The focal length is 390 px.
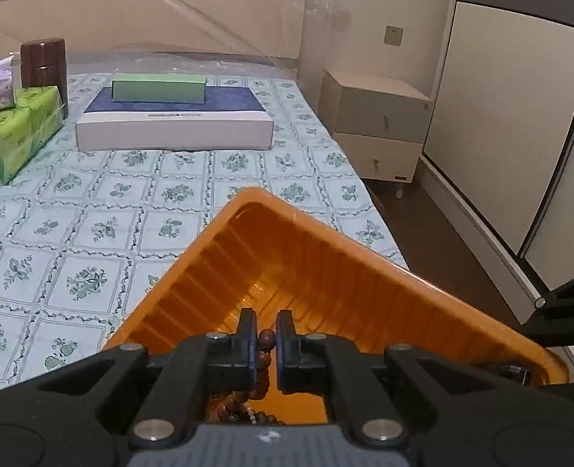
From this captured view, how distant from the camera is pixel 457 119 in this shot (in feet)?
5.056

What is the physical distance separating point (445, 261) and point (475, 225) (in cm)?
21.0

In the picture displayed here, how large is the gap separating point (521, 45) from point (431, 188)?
0.806 metres

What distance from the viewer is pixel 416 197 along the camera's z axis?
172.3 cm

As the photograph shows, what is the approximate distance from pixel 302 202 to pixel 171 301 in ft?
1.046

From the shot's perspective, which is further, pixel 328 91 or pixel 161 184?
pixel 328 91

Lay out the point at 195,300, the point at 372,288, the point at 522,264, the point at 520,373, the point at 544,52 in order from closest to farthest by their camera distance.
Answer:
the point at 520,373
the point at 372,288
the point at 195,300
the point at 544,52
the point at 522,264

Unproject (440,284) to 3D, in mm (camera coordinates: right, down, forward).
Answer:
(524, 176, 1255)

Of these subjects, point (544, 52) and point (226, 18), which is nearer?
point (544, 52)

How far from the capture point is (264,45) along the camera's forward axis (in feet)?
4.733

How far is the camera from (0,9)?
112.6cm

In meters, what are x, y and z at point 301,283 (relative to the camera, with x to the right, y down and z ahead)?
(0.011, 0.039, 0.302)

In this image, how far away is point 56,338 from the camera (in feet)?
1.010

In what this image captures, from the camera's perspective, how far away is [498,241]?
1303 mm

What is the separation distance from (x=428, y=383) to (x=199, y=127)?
0.632 meters

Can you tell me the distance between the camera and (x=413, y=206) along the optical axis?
165.3 cm

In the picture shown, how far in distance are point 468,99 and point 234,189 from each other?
1.314 m

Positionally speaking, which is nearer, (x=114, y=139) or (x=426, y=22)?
(x=114, y=139)

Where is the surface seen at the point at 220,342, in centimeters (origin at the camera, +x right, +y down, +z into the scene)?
(-1.8, 3.0, 10.3)

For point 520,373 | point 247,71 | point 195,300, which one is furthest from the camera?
point 247,71

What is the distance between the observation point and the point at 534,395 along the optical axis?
0.063m

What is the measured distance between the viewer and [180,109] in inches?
26.86

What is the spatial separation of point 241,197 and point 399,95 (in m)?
1.318
